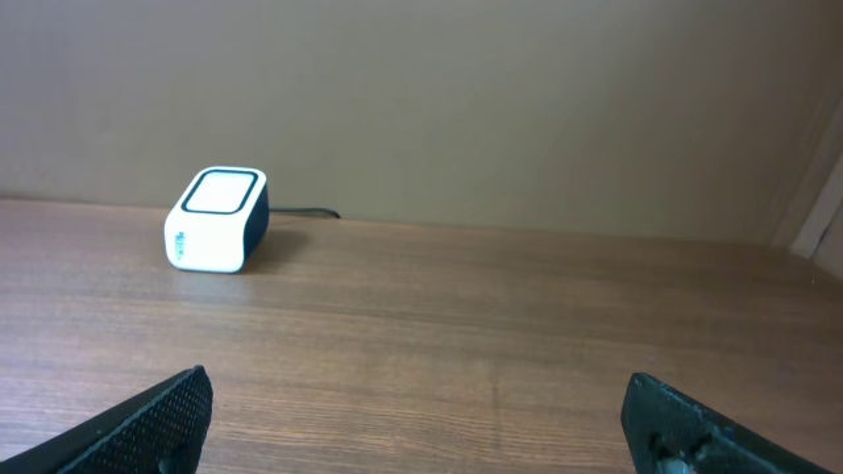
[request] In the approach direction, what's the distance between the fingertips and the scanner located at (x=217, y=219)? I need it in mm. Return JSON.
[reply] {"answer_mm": 362}
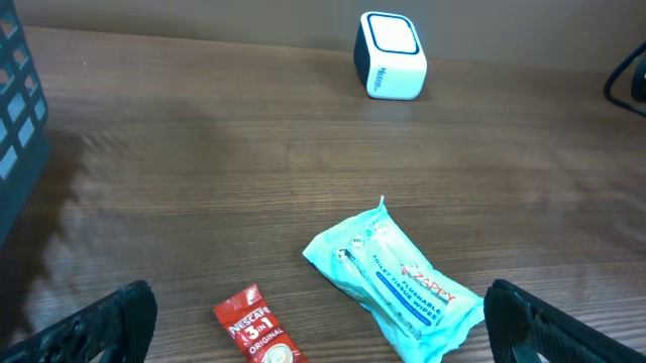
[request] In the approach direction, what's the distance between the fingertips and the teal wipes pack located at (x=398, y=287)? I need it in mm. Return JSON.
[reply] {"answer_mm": 109}
